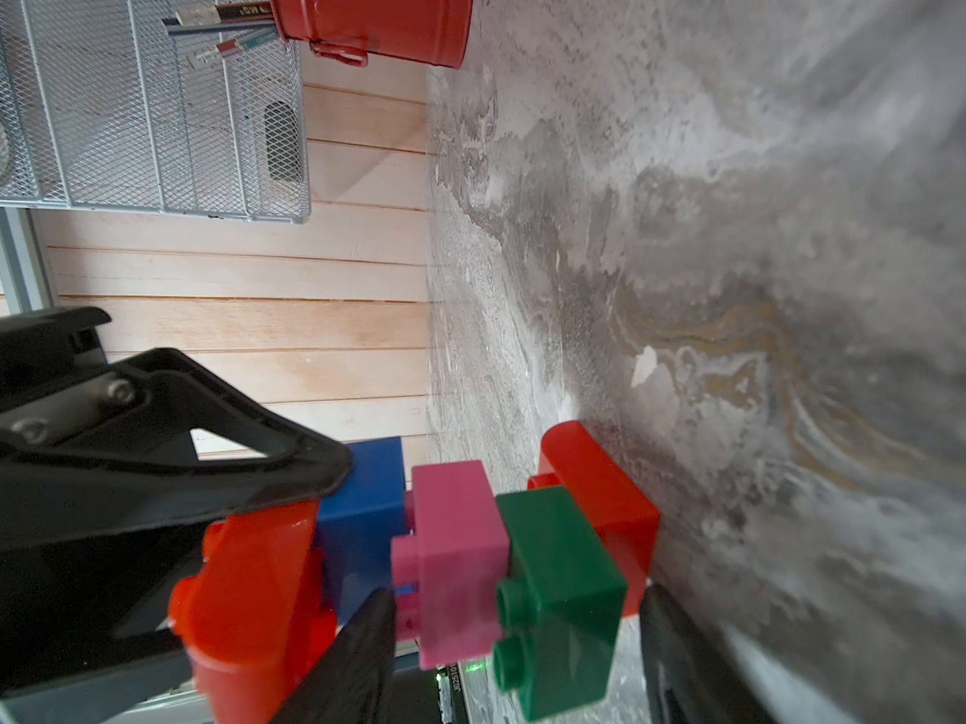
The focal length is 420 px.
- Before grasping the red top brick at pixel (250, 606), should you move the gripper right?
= no
